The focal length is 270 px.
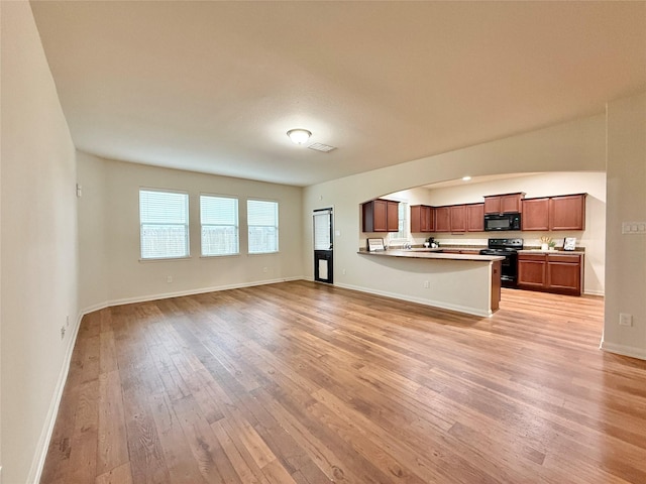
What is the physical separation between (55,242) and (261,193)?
4.86 m

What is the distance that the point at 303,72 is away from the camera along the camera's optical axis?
233cm

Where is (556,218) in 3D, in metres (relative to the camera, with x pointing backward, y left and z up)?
(-5.94, -5.14, 0.52)

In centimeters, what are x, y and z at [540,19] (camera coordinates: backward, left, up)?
(-176, -142, 145)

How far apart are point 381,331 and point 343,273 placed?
3.08m

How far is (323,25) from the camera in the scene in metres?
1.82

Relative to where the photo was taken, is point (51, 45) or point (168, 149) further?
point (168, 149)

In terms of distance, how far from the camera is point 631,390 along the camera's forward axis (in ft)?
7.36

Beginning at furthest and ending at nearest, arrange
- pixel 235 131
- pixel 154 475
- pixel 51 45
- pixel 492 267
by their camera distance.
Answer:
pixel 492 267
pixel 235 131
pixel 51 45
pixel 154 475

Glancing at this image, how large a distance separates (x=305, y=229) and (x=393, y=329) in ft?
15.4

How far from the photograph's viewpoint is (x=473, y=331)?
3.62 metres

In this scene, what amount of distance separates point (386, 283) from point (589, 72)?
4.27 m

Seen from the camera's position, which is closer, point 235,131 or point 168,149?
point 235,131

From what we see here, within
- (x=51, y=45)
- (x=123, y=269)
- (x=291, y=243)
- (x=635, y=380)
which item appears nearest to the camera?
(x=51, y=45)

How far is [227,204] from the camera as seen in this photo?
6.54 meters

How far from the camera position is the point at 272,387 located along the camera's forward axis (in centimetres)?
235

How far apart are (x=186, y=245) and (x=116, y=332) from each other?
8.19 ft

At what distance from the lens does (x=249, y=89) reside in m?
2.58

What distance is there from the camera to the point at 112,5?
1.65 metres

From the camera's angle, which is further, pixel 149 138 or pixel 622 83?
pixel 149 138

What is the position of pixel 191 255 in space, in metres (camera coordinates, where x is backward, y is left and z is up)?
(-5.97, 2.91, -0.30)

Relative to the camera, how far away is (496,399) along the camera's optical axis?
2.15m

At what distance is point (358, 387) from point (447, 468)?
899 millimetres
